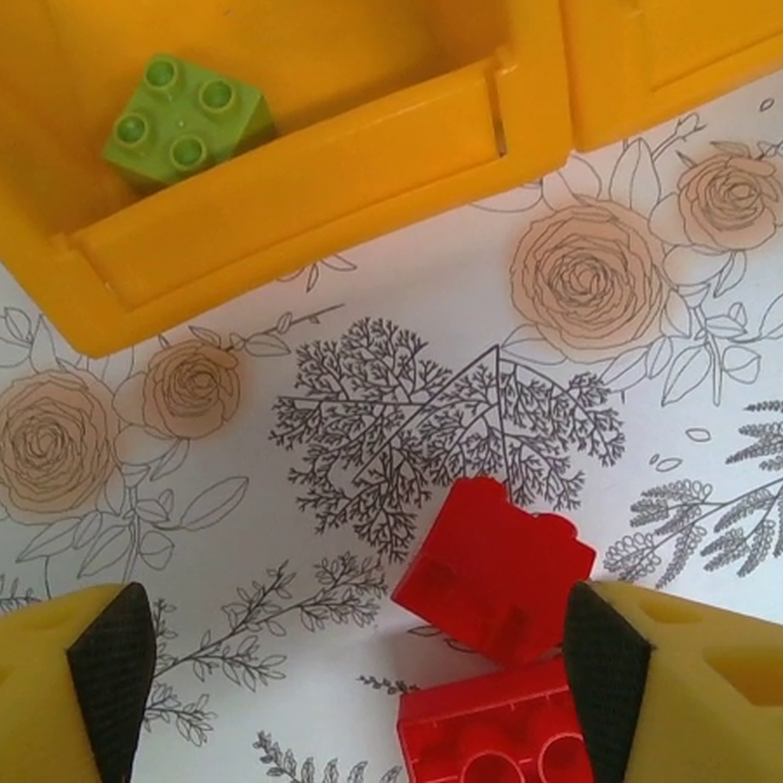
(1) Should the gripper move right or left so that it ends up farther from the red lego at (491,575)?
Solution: left
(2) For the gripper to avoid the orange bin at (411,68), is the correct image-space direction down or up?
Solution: down
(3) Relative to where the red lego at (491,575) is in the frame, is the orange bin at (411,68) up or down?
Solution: up
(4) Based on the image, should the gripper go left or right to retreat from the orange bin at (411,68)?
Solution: left
